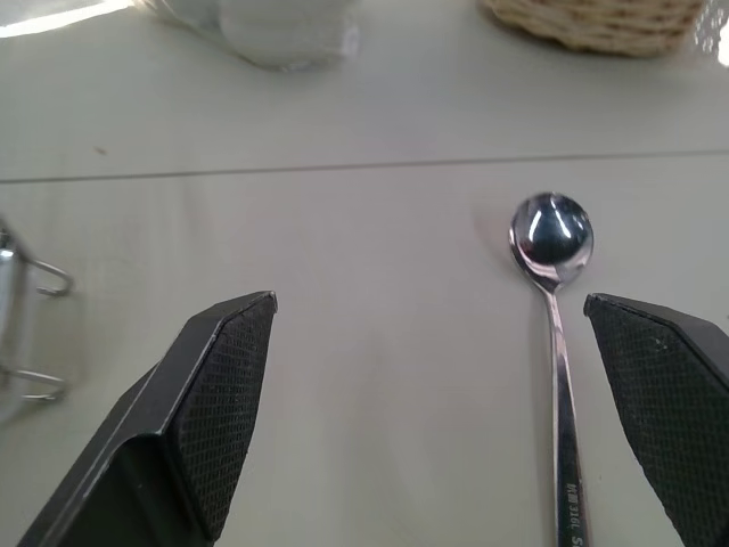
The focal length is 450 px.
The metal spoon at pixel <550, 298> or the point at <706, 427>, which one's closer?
The point at <706, 427>.
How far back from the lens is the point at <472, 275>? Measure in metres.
Approx. 0.217 metres.
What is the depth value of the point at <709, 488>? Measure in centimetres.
Approx. 6.4 centimetres.
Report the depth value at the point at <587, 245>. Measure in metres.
Approx. 0.211 metres.
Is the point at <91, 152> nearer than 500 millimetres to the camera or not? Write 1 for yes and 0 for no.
1
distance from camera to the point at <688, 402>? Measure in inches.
Approx. 2.7 inches.
